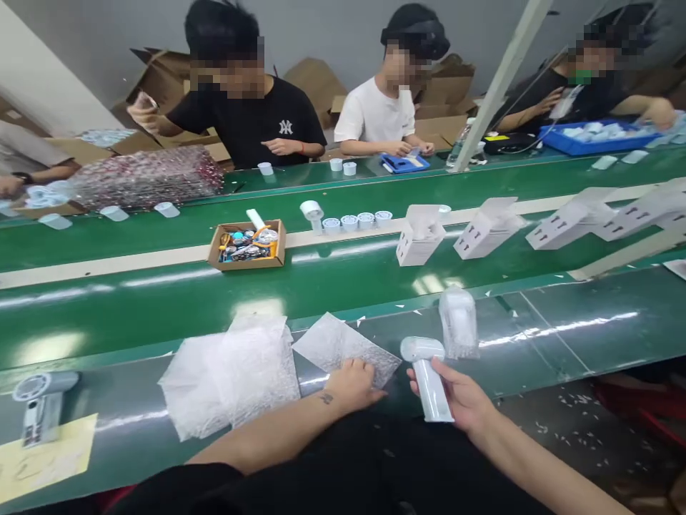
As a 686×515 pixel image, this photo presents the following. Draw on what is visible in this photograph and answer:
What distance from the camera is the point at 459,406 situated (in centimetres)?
33.2

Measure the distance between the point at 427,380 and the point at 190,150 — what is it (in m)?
1.29

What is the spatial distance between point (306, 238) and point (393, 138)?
940 mm

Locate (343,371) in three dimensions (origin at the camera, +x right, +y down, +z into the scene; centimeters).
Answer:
(0.1, 28.9, 43.4)

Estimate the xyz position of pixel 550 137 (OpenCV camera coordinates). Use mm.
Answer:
(991, -754, 1039)

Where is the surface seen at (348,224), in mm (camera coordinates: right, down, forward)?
(21, -148, 760)

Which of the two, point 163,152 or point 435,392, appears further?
point 163,152

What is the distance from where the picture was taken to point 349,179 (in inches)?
40.21

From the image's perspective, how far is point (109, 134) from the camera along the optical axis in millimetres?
1859

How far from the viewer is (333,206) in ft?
4.13

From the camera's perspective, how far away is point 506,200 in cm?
51.1

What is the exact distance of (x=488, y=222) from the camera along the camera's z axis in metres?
0.54

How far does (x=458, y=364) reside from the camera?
0.50 metres

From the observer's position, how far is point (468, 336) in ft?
1.59

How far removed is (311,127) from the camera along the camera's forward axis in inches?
43.36

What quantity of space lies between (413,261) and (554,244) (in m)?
0.45

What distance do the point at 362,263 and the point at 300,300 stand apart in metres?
0.26

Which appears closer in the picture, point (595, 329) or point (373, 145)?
point (595, 329)

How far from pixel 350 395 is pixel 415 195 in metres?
1.18

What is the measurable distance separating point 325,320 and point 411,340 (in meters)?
0.21

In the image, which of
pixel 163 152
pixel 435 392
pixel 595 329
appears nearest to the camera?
pixel 435 392

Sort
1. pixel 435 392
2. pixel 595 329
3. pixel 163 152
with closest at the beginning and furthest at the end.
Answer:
pixel 435 392, pixel 595 329, pixel 163 152
